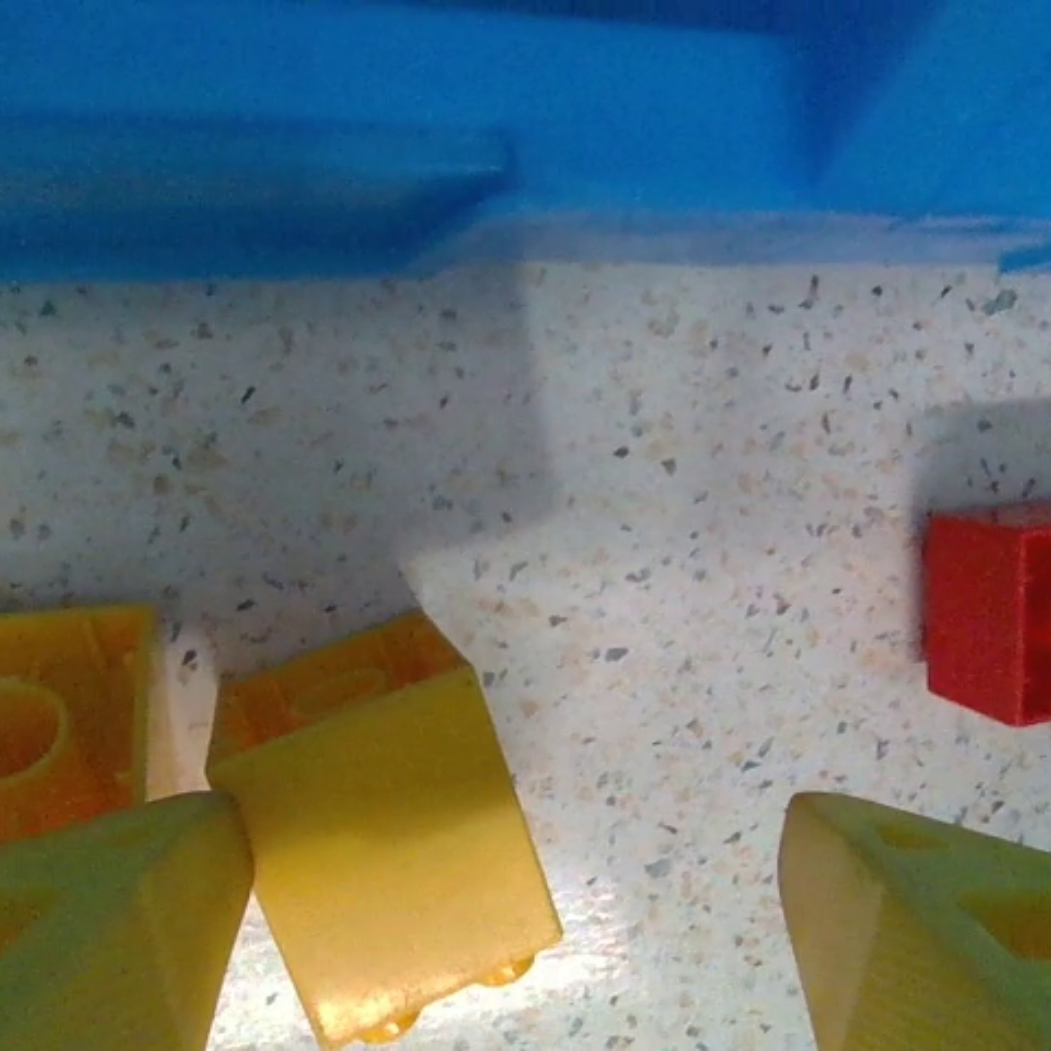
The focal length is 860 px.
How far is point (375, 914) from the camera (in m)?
0.099
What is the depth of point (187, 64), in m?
0.061
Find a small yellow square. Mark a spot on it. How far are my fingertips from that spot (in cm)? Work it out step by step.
Where the fingertips would meet: pixel (506, 837), depth ≈ 9.3 cm
Small yellow square: pixel (355, 754), depth ≈ 9.7 cm
Forward = object depth − fingertip depth = 9.7 − 9.3 = 0.4 cm
Right of the fingertips ≈ -1.7 cm
Down from the fingertips ≈ -0.8 cm
Distance = √(forward² + right² + down²) = √(0.4² + (-1.7)² + (-0.8)²) = 1.9 cm
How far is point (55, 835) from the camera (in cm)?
7.8
